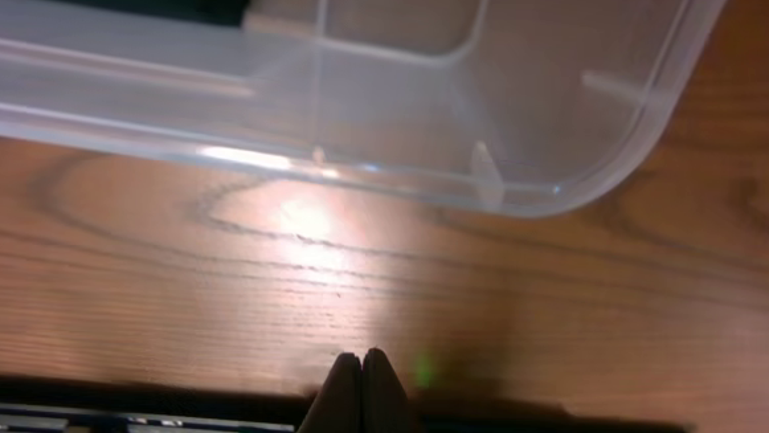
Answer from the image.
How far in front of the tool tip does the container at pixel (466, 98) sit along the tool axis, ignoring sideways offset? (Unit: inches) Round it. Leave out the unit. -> 6
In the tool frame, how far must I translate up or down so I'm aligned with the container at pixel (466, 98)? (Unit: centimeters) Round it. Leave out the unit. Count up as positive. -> 4
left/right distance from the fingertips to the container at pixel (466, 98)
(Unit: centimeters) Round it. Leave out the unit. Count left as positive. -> -5
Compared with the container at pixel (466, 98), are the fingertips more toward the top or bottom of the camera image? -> bottom
